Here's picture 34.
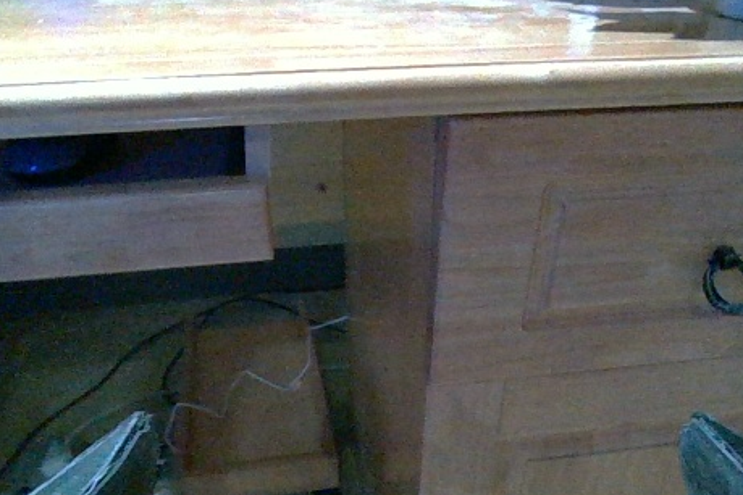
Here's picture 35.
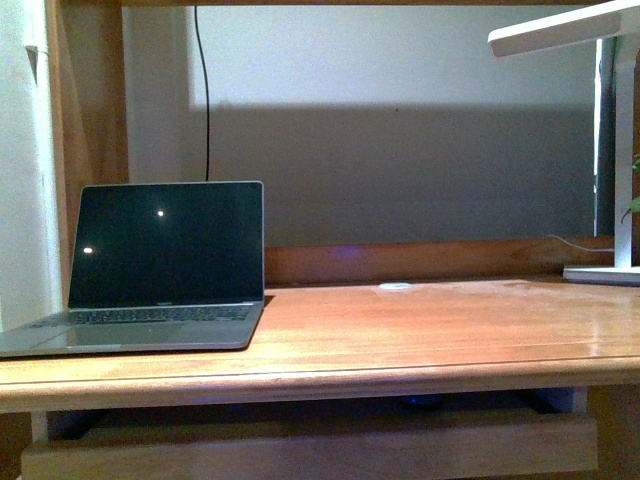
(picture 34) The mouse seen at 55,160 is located 304 mm from the end effector's fingertips.
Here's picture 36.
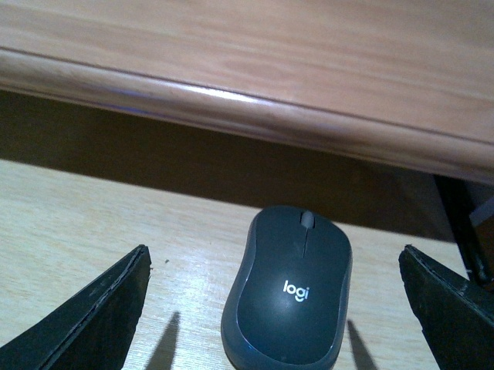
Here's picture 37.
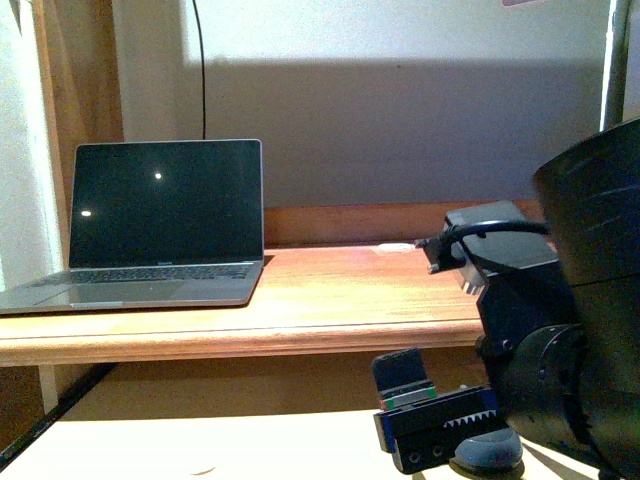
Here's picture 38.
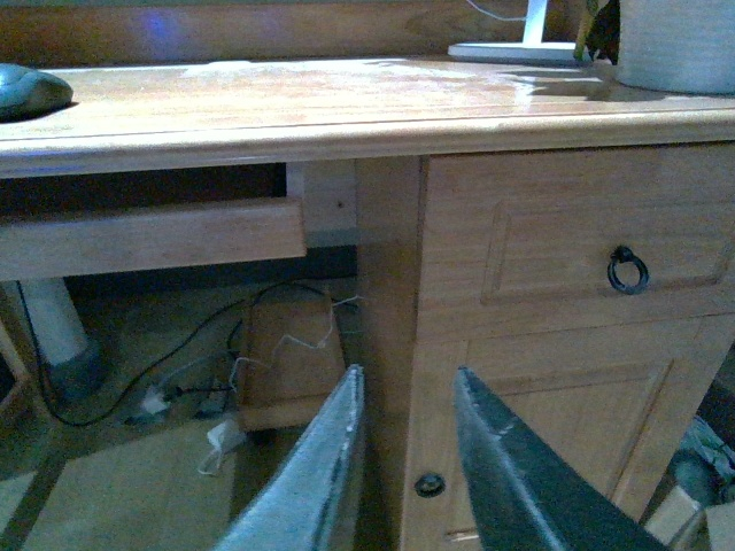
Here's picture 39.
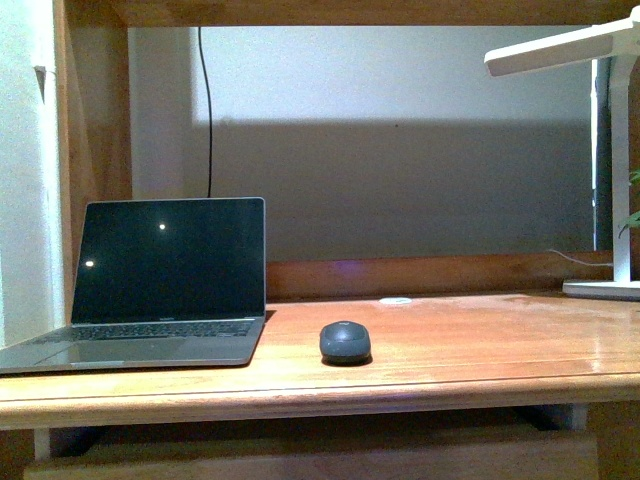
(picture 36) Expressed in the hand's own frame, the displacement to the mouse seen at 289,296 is 11 mm right, 39 mm down and 17 mm forward.
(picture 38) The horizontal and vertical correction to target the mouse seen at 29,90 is 278 mm left and 21 mm up.
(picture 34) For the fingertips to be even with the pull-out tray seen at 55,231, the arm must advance 231 mm.
